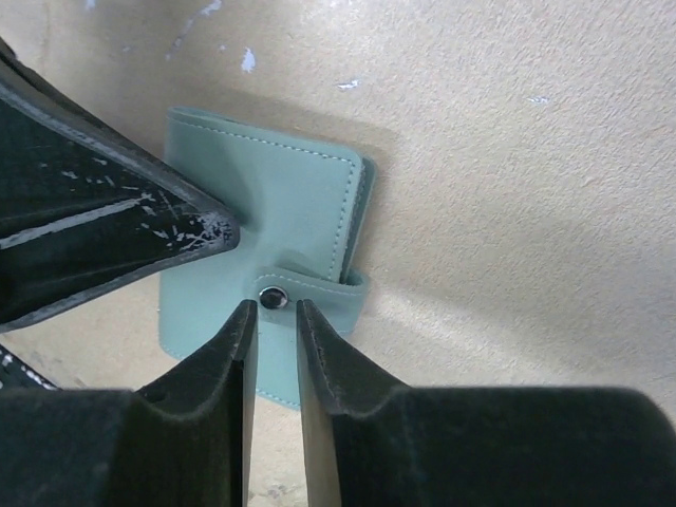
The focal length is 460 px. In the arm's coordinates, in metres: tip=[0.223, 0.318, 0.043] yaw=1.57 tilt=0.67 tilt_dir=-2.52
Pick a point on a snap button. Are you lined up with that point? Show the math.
Snap button: at (274, 296)
Where the gripper would land if lowered vertically: (294, 290)
Offset right in the image ~ -0.008 m
Offset up in the image ~ -0.004 m
Image right, in the arm's axes = (cos(yaw), sin(yaw)) = (cos(1.57), sin(1.57)) = (0.001, 1.000)
Image up, in the arm's axes = (-sin(yaw), cos(yaw)) = (-1.000, 0.001)
Move = offset right * image right + offset up * image up = -0.008 * (0.001, 1.000) + (-0.004) * (-1.000, 0.001) = (0.004, -0.008) m
Target = tip + move = (0.223, 0.318) + (0.004, -0.008) = (0.227, 0.310) m
Length of the move = sqrt(0.004**2 + (-0.008)**2) = 0.009 m
Lined up (within 0.02 m)? 0.009 < 0.02, so yes
